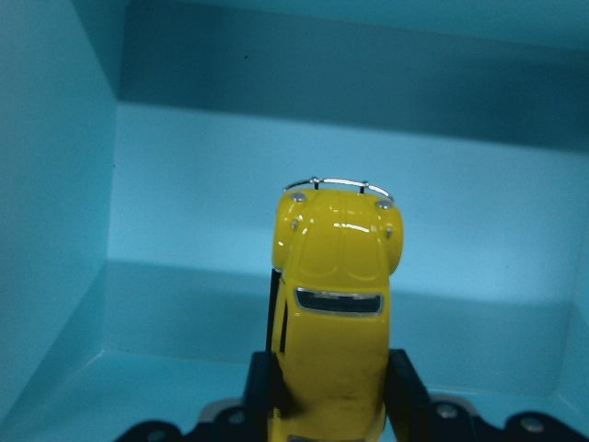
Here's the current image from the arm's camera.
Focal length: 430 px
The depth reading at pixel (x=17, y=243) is 191 millimeters.
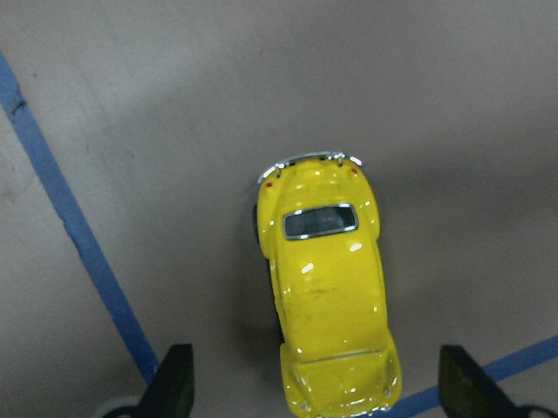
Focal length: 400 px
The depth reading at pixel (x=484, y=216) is 177 millimeters.
